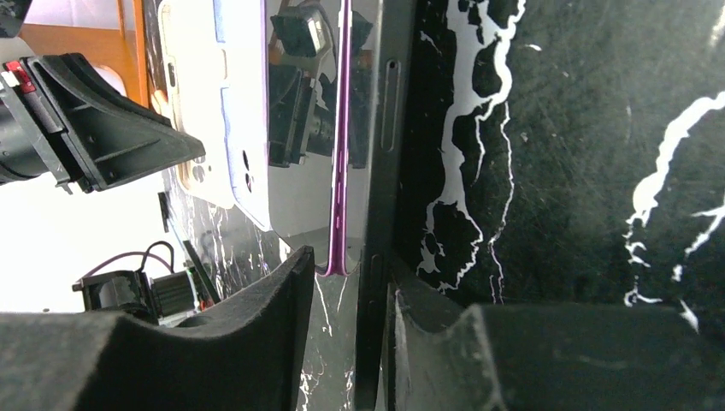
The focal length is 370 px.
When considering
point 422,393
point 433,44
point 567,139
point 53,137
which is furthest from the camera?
point 53,137

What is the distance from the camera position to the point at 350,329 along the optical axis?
0.194 m

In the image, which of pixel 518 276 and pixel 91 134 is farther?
pixel 91 134

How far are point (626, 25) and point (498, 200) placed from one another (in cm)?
4.8

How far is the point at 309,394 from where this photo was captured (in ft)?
0.874

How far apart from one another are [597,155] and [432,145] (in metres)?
0.050

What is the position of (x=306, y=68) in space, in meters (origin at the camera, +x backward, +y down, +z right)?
(-0.159, -0.060, -0.024)

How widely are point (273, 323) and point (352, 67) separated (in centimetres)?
9.1

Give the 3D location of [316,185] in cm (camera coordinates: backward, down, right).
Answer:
(-17.2, -1.1, -2.1)

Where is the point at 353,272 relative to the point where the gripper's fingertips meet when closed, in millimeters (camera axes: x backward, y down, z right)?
(-26, 12, 3)

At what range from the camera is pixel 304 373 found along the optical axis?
26.4cm

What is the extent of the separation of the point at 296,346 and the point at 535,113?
0.103 metres

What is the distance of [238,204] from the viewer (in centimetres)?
29.8

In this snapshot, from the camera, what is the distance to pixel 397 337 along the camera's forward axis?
10.2 cm

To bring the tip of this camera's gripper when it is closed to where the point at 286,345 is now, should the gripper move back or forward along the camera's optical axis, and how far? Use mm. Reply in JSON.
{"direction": "back", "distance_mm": 38}

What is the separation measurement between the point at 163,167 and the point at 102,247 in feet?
1.890

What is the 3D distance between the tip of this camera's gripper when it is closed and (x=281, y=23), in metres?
0.108

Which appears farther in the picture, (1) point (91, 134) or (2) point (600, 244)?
(1) point (91, 134)

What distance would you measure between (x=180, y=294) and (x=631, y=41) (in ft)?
1.918

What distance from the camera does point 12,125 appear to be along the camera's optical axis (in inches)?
10.28

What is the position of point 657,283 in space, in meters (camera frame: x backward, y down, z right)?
(-0.076, 0.015, 0.061)

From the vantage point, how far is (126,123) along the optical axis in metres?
0.286

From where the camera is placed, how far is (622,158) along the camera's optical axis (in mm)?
77

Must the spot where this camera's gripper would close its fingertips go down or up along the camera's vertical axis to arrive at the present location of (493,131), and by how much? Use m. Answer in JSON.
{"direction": "up", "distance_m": 0.039}

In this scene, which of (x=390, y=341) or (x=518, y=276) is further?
(x=390, y=341)

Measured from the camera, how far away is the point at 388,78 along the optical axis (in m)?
0.107

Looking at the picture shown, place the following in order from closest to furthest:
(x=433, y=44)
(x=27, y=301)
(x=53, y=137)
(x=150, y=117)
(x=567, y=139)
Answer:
1. (x=567, y=139)
2. (x=433, y=44)
3. (x=53, y=137)
4. (x=150, y=117)
5. (x=27, y=301)
